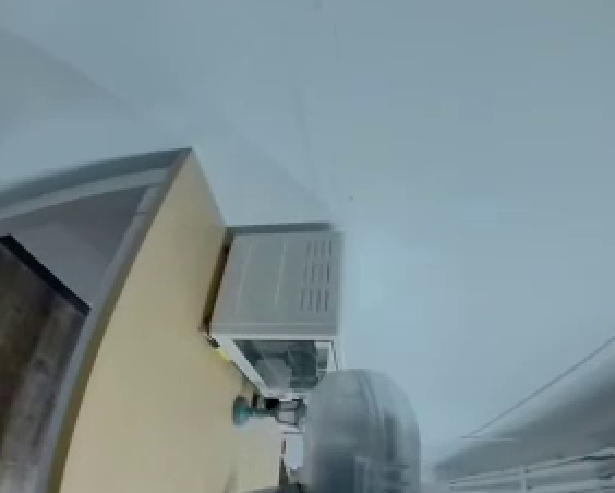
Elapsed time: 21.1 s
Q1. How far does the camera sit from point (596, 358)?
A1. 1.044 m

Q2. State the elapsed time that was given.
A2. 21.1 s

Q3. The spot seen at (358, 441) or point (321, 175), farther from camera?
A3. Point (321, 175)

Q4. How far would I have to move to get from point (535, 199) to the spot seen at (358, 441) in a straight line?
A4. 0.724 m

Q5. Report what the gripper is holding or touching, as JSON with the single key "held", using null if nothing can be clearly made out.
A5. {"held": null}

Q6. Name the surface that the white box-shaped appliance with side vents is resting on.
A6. the pale yellow-tan tabletop

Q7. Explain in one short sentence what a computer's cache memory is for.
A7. Cache memory keeps frequently used data close to the processor so it can be accessed faster.

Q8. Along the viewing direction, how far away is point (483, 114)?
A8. 0.521 m

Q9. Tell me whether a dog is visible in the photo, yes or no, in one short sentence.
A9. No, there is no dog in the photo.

